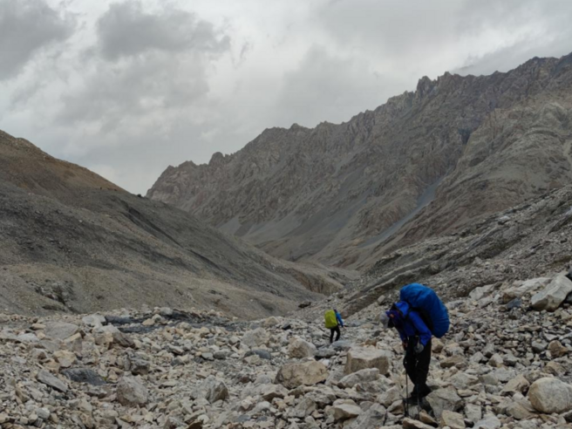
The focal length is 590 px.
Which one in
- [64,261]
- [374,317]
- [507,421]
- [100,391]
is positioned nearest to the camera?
[507,421]

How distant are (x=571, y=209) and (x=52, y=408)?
22300mm

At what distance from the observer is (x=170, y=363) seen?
11.7 meters

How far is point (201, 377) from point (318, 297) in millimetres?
39881

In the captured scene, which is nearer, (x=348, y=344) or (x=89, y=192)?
(x=348, y=344)

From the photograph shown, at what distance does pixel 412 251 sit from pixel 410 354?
107ft

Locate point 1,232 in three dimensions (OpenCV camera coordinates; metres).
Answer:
(-16.41, 1.03, 32.96)

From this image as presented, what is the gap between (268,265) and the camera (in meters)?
60.5

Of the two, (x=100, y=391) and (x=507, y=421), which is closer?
(x=507, y=421)

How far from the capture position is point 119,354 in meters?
11.5

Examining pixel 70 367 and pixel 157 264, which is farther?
pixel 157 264

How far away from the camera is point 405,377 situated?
7.65 metres

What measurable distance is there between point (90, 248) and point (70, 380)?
89.1 feet

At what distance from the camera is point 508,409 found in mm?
5980

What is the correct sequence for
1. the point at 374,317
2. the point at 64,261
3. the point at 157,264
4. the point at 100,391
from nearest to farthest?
the point at 100,391 → the point at 374,317 → the point at 64,261 → the point at 157,264

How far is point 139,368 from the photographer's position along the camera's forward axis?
1102cm

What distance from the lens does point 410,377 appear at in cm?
692

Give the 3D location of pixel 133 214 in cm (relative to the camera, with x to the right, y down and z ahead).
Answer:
(-1355, 5, 5163)

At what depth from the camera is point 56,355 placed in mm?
10448

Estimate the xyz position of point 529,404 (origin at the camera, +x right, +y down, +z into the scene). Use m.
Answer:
(2.40, 1.88, 5.99)

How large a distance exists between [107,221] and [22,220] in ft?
27.4

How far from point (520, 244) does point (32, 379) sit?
66.1 ft

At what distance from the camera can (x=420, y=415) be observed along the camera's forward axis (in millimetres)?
6136
